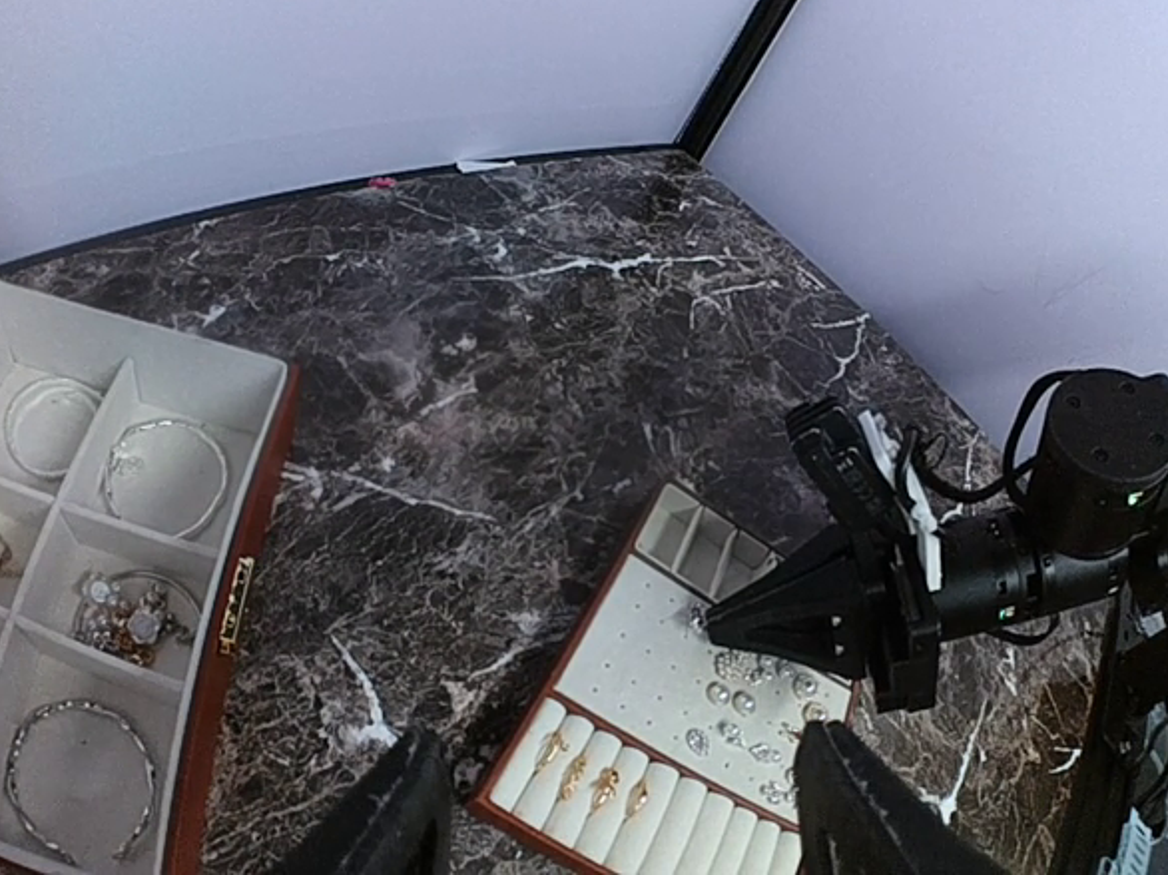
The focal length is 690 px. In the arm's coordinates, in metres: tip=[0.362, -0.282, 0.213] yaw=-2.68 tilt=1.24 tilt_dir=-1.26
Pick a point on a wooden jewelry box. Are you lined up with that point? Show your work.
Wooden jewelry box: at (150, 425)
Where the gripper would land if lowered vertically: (415, 864)
Gap right in the image ≈ -0.166 m
Gap up in the image ≈ 0.164 m
Image right, in the arm's axes = (cos(yaw), sin(yaw)) = (cos(-2.68), sin(-2.68)) = (-0.895, -0.445)
Image up, in the arm's axes = (-sin(yaw), cos(yaw)) = (0.445, -0.895)
Move = gap right * image right + gap up * image up = -0.166 * (-0.895, -0.445) + 0.164 * (0.445, -0.895) = (0.222, -0.073) m
New position = tip + move = (0.362, -0.282) + (0.222, -0.073) = (0.584, -0.355) m
Length of the move = sqrt(0.222^2 + (-0.073)^2) = 0.234 m
Lined up (within 0.02 m)? 0.234 >= 0.02, so no
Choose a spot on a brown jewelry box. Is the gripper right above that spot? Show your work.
Brown jewelry box: at (640, 541)
Where the gripper would land if lowered vertically: (415, 864)
Gap right in the image ≈ 0.090 m
Gap up in the image ≈ 0.169 m
Image right, in the arm's axes = (cos(yaw), sin(yaw)) = (cos(-2.68), sin(-2.68)) = (-0.895, -0.445)
Image up, in the arm's axes = (-sin(yaw), cos(yaw)) = (0.445, -0.895)
Move = gap right * image right + gap up * image up = 0.090 * (-0.895, -0.445) + 0.169 * (0.445, -0.895) = (-0.005, -0.191) m
New position = tip + move = (0.362, -0.282) + (-0.005, -0.191) = (0.357, -0.473) m
Length of the move = sqrt((-0.005)^2 + (-0.191)^2) = 0.191 m
Lined up (within 0.02 m)? 0.191 >= 0.02, so no
